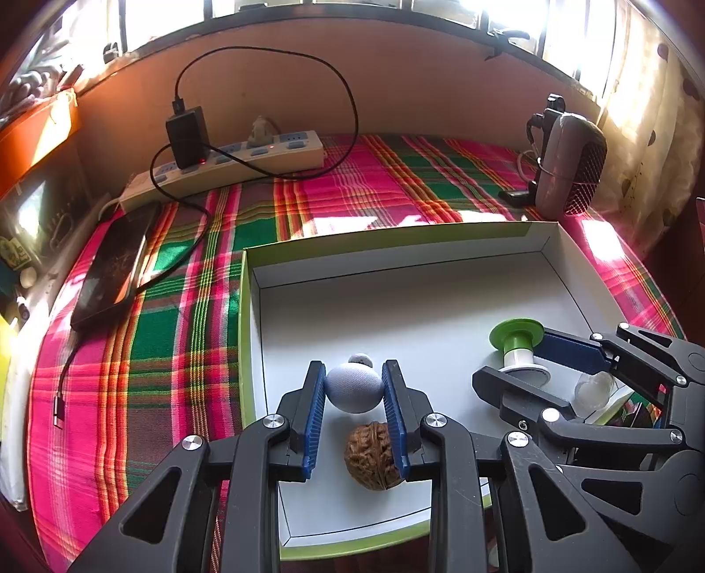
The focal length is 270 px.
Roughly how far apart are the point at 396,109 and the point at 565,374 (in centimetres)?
40.8

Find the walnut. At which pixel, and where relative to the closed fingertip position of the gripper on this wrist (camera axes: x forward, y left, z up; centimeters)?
(372, 454), offset (-3.9, -0.8, -2.4)

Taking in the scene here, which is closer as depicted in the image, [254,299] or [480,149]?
[254,299]

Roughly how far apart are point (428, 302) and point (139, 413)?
18.9 centimetres

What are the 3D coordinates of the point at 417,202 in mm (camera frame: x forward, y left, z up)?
(239, -61, 91)

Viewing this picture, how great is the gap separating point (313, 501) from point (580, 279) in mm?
236

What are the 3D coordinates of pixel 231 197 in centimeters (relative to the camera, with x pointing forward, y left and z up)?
(24.3, 12.3, 10.4)

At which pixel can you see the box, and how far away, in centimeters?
(441, 265), 18.2 centimeters

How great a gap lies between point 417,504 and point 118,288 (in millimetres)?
237

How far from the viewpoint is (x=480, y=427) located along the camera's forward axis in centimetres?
11.7

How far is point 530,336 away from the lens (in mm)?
122

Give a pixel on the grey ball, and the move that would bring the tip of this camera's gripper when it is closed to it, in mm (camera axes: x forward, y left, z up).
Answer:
(354, 388), offset (-25, -1, -1)

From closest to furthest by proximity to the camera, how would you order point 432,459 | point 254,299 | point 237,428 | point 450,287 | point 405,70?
point 432,459 → point 237,428 → point 254,299 → point 450,287 → point 405,70

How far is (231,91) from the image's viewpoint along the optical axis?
267mm

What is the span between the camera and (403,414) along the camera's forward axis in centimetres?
8.1

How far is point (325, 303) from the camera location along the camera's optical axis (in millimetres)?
160

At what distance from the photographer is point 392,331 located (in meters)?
0.150

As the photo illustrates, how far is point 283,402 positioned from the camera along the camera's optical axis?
9.1 centimetres

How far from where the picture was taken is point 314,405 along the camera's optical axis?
0.088 meters

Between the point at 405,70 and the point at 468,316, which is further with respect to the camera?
the point at 405,70
